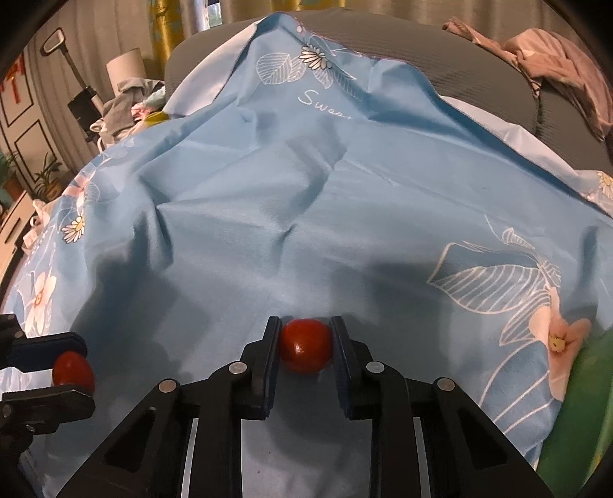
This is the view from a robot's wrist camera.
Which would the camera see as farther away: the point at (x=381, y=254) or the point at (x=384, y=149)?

point at (x=384, y=149)

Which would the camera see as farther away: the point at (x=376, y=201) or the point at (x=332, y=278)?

point at (x=376, y=201)

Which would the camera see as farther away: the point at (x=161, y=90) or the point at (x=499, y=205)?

point at (x=161, y=90)

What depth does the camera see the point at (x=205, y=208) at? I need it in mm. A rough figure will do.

145

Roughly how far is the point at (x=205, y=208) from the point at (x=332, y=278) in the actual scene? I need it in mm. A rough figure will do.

95

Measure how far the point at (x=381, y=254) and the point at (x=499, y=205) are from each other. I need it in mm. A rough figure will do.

181

